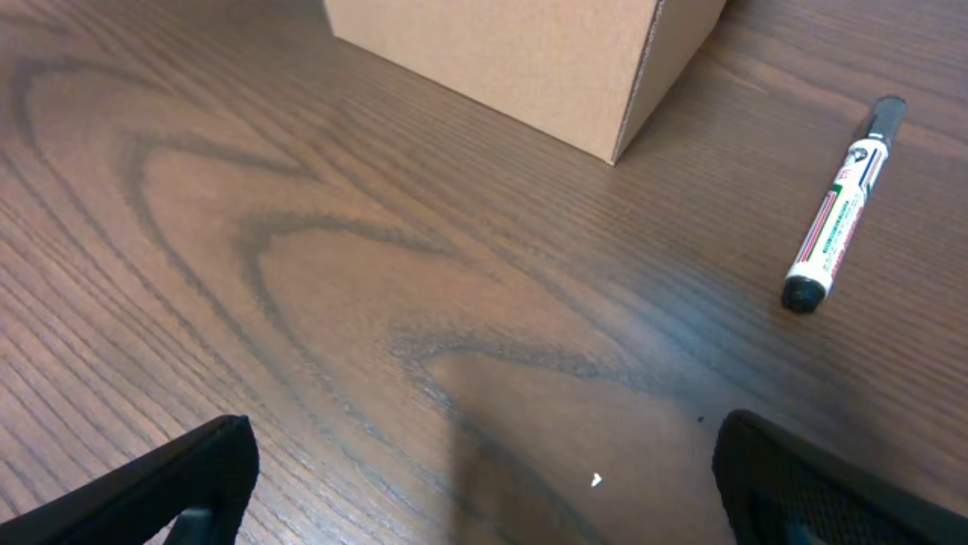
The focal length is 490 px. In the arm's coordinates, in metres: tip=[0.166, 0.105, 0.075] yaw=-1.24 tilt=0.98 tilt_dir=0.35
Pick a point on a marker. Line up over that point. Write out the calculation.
Marker: pixel (808, 286)
Going straight down, the gripper lands at: (488, 503)
Offset right in the image ~ 0.126 m
Offset up in the image ~ 0.075 m
Image right, in the arm's axes = (cos(yaw), sin(yaw)) = (cos(-1.24), sin(-1.24)) = (0.325, -0.946)
Image up, in the arm's axes = (-sin(yaw), cos(yaw)) = (0.946, 0.325)
Move = offset right * image right + offset up * image up = 0.126 * (0.325, -0.946) + 0.075 * (0.946, 0.325) = (0.112, -0.095) m
Goal = tip + move = (0.166, 0.105) + (0.112, -0.095) = (0.278, 0.010) m
Length of the move = sqrt(0.112**2 + (-0.095)**2) = 0.147 m
Lined up to begin with (within 0.02 m)? 0.147 >= 0.02, so no
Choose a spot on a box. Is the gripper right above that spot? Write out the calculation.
Box: pixel (569, 62)
Going straight down, the gripper lands at: (488, 503)
Offset right in the image ~ 0.036 m
Offset up in the image ~ 0.165 m
Image right, in the arm's axes = (cos(yaw), sin(yaw)) = (cos(-1.24), sin(-1.24)) = (0.325, -0.946)
Image up, in the arm's axes = (-sin(yaw), cos(yaw)) = (0.946, 0.325)
Move = offset right * image right + offset up * image up = 0.036 * (0.325, -0.946) + 0.165 * (0.946, 0.325) = (0.168, 0.020) m
Goal = tip + move = (0.166, 0.105) + (0.168, 0.020) = (0.334, 0.125) m
Length of the move = sqrt(0.168**2 + 0.020**2) = 0.169 m
Lined up (within 0.02 m)? 0.169 >= 0.02, so no
